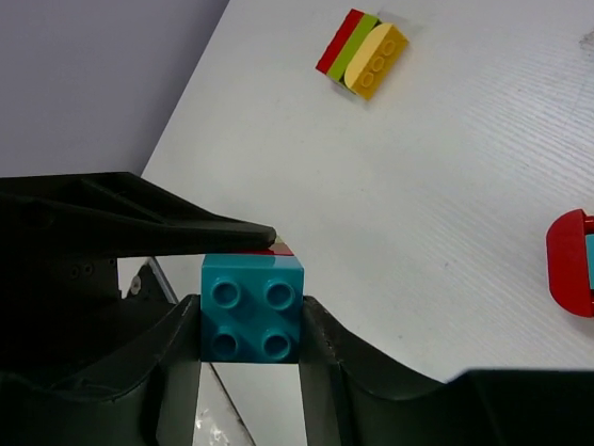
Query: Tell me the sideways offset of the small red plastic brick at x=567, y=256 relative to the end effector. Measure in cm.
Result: right by 18.6
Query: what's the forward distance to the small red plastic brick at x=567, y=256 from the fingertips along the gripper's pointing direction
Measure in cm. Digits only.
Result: 7.4
